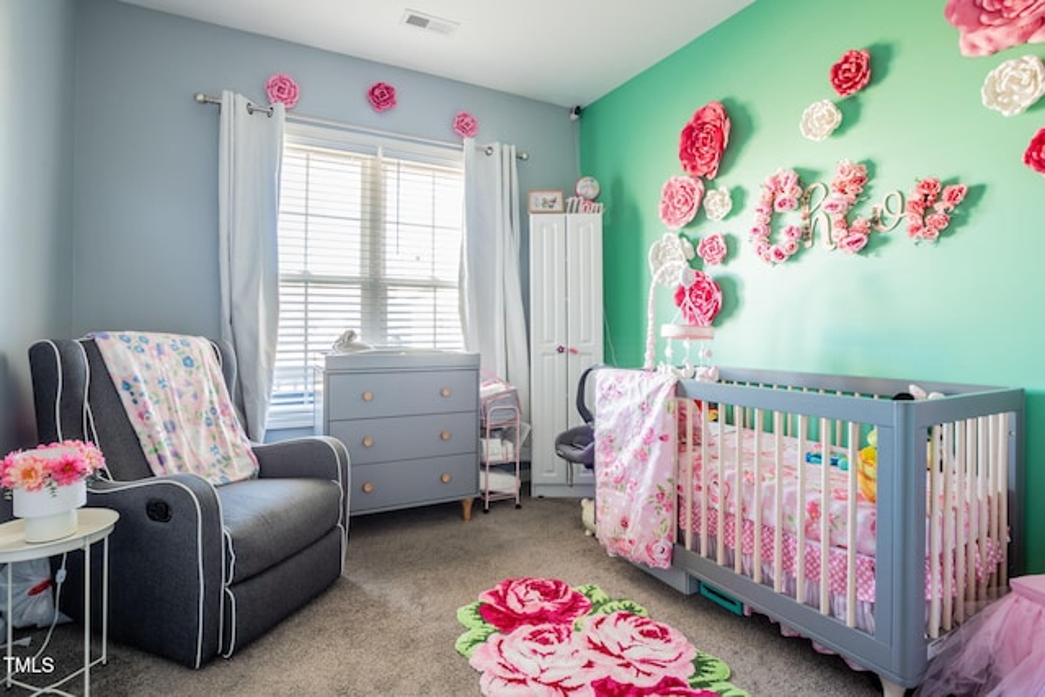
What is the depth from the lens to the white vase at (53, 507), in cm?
130.1
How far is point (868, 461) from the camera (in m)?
1.437
